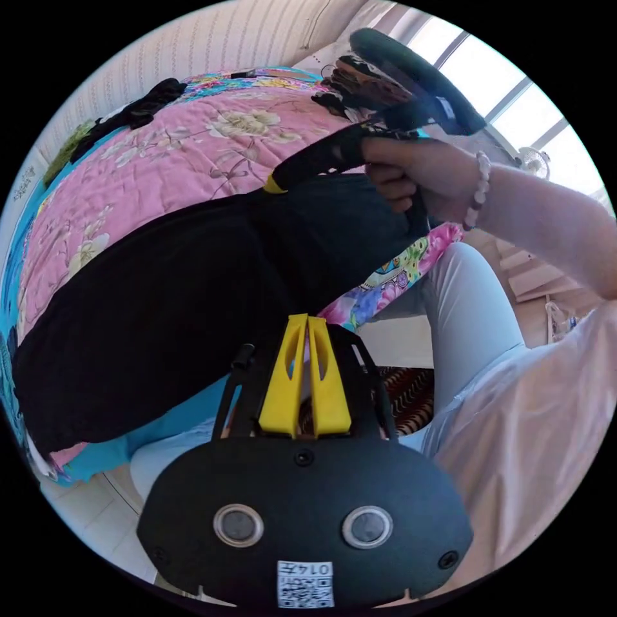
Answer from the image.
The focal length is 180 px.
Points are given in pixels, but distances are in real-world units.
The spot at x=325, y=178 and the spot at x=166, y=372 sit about 37.1 centimetres from each other.
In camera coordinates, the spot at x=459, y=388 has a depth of 23.2 centimetres.
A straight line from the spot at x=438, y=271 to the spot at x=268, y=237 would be 44.0 centimetres long.
